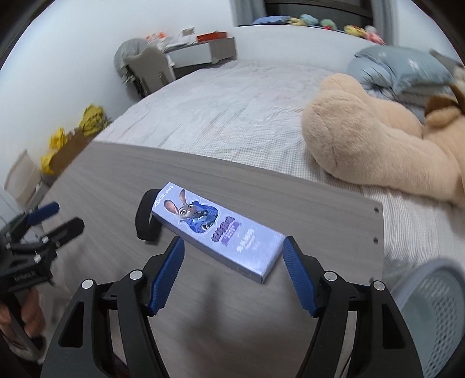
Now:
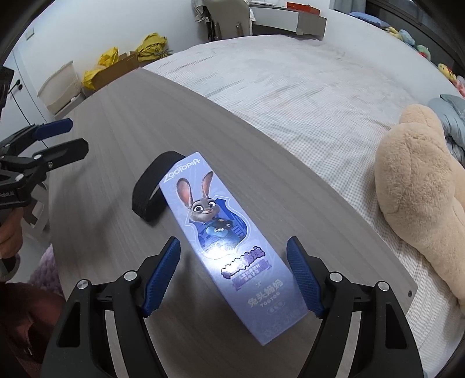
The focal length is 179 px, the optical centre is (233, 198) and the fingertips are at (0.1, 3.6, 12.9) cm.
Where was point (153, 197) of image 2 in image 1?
[150, 221]
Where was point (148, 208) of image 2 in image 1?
[149, 231]
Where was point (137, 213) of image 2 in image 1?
[143, 238]
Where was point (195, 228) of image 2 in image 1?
[185, 223]
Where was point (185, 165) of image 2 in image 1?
[165, 192]
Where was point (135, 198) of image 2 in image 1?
[138, 226]
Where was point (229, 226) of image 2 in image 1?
[206, 213]
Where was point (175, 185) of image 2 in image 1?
[163, 205]
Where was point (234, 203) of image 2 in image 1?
[204, 200]
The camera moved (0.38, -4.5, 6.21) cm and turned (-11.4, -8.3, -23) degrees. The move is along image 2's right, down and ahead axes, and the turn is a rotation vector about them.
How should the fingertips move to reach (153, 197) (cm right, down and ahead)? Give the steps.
In image 1: (150, 221)
Lens distortion: small
Corrected for the turn = (150, 221) rotated by (11.4, 8.3, 23) degrees = (183, 158)
Disparity in y = 158 - 197 = -39 px
Pixels from centre = 158 - 198 = -40 px
Depth = (focal length * move down - pixels from centre * move ahead) / disparity = (179 * (-4.5) - (-40) * 6.21) / (-39) = (-805.5 - (-248.4)) / (-39) = -557.1 / (-39) = 14.3 cm
Right of the camera: about -6.9 cm
Down from the camera: about -0.1 cm
Offset = (right, down, depth) - fingertips = (-6.9, -0.1, 14.3) - (0.1, 3.6, 12.9) = (-7.0, -3.7, 1.4) cm
If I closed now, would that point be between the fingertips? no
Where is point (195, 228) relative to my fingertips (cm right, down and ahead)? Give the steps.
In image 1: (185, 223)
Lens distortion: small
Corrected for the turn = (185, 223) rotated by (11.4, 8.3, 23) degrees = (213, 173)
Disparity in y = 173 - 228 = -55 px
Pixels from centre = 173 - 198 = -25 px
Depth = (focal length * move down - pixels from centre * move ahead) / disparity = (179 * (-4.5) - (-25) * 6.21) / (-55) = (-805.5 - (-155.25)) / (-55) = -650.25 / (-55) = 11.8 cm
Right of the camera = (x - centre x) * depth / focal length = (195 - 233) * 11.8 / 179 = -2.5 cm
Down from the camera = (y - centre y) * depth / focal length = (228 - 198) * 11.8 / 179 = 2.0 cm
Offset = (right, down, depth) - fingertips = (-2.5, 2.0, 11.8) - (0.1, 3.6, 12.9) = (-2.6, -1.6, -1.1) cm
If I closed now, would that point be between the fingertips? no
